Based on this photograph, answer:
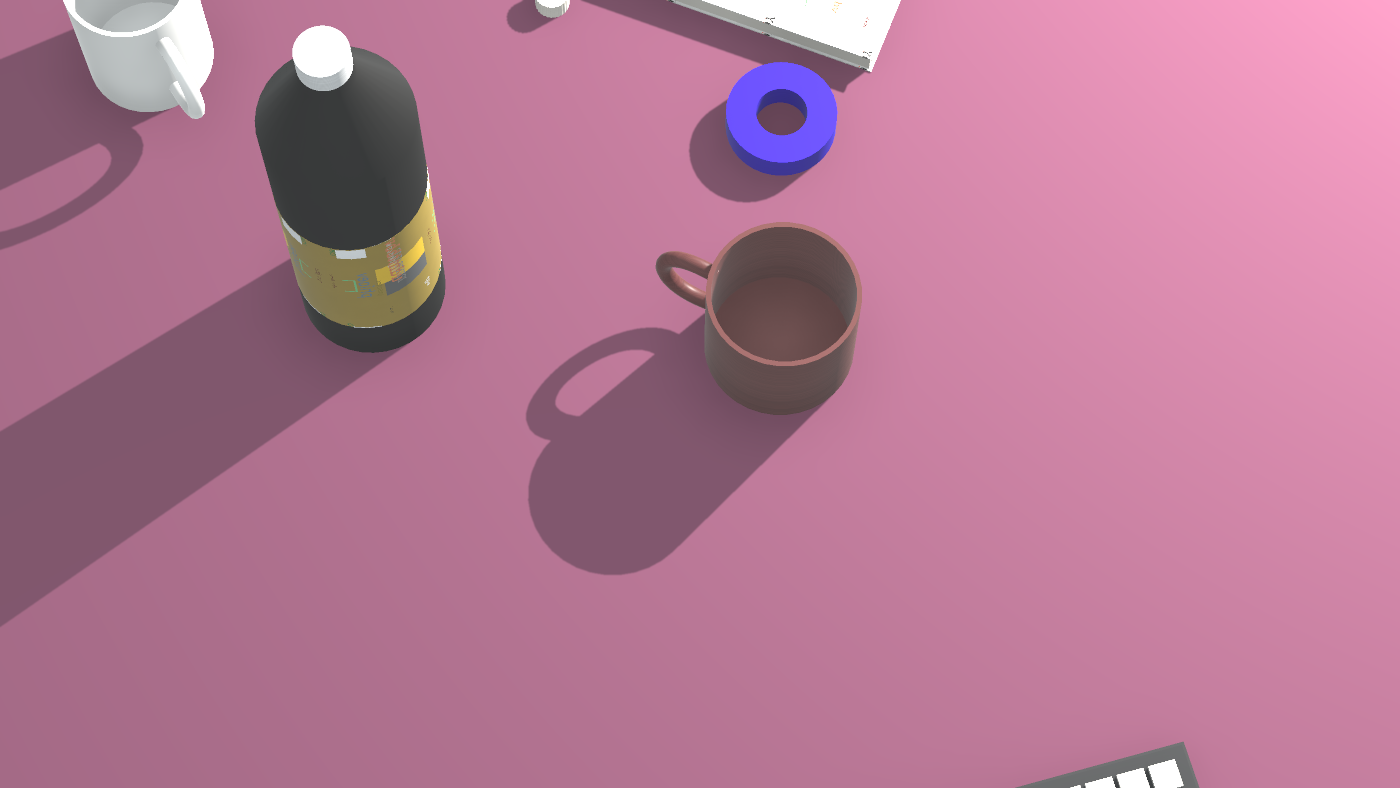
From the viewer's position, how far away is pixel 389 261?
1.77 metres

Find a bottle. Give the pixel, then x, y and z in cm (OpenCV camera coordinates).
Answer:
[352,192], at (-18.7, -10.8, 166.8)

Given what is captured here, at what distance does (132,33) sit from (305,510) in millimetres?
301

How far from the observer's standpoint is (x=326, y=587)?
1829 mm

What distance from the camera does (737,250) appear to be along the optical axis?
1836mm

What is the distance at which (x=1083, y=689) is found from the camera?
71.32 inches

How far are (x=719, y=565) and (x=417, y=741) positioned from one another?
0.673 ft

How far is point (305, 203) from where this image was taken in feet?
5.54

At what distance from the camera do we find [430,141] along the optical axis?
1.93 metres

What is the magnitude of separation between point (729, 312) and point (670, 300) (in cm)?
3.7

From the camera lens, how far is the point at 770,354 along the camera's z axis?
1.88 meters

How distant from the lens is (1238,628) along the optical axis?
1.83m

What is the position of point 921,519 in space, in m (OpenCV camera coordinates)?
(0.132, 0.075, 1.848)

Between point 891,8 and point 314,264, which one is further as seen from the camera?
point 891,8

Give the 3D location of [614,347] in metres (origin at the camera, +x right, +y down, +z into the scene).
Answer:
(-0.052, -0.028, 1.885)

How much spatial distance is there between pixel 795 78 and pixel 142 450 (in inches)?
18.14

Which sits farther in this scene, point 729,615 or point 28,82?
point 28,82

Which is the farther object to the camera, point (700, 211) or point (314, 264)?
point (700, 211)
